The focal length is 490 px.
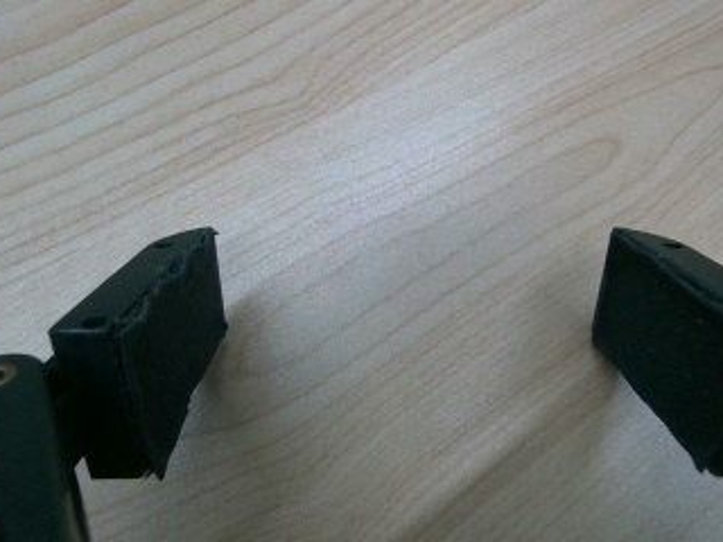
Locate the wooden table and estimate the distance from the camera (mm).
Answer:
(405, 136), 123 mm

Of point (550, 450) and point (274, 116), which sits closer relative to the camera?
point (550, 450)

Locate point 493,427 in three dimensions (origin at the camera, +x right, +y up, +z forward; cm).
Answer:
(2.6, -3.1, 9.5)

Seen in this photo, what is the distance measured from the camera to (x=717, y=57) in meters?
0.133

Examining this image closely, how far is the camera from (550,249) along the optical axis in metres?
0.110

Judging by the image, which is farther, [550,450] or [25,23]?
[25,23]

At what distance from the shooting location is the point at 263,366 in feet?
0.330

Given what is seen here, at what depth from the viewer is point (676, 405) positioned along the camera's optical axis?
0.072 m

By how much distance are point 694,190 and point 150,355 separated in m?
0.123

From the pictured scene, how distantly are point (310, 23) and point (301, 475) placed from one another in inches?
4.70

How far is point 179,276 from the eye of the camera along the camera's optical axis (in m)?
0.076

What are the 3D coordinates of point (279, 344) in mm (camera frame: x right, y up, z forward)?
(-17, -15, 102)

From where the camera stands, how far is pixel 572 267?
108 millimetres

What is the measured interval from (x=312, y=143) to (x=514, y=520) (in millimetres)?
94

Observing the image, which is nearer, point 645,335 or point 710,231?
point 645,335

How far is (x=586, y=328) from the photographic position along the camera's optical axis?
10.2 cm

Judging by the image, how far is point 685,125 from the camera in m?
0.124

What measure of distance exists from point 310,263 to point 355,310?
0.015m
